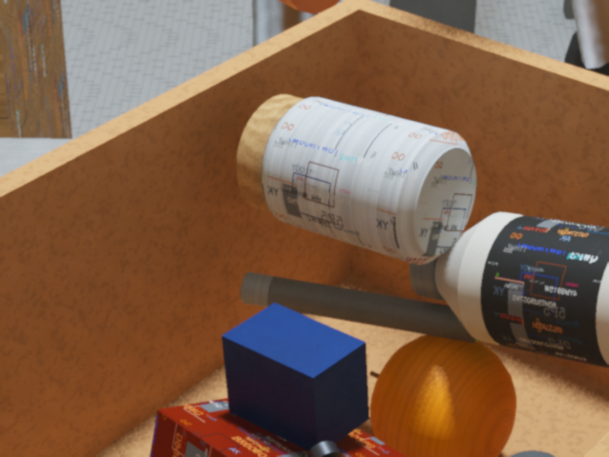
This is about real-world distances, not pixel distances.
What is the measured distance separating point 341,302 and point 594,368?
0.537 ft

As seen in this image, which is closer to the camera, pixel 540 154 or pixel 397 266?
pixel 540 154

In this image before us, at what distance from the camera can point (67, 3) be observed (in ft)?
11.25

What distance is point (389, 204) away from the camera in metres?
0.67

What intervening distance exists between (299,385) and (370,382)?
0.20 metres

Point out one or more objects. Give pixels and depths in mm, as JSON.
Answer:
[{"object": "block", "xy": [296, 377], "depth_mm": 621}, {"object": "bottle", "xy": [527, 286], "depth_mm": 660}]

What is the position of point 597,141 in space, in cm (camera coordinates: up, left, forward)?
(4.2, -14.2, 75.4)

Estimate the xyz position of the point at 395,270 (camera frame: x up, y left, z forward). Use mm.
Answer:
(-24, -52, 880)

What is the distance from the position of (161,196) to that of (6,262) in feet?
0.32

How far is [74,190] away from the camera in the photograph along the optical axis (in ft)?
2.25

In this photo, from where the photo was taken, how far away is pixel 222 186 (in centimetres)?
77.3

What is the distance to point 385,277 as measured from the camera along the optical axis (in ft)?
2.91

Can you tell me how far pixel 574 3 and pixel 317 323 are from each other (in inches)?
11.85

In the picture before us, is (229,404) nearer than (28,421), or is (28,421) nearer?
(229,404)

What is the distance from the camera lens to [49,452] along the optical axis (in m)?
0.74

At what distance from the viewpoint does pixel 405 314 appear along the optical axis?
726 mm

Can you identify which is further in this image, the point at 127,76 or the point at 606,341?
the point at 127,76

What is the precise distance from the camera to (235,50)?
3.23 m
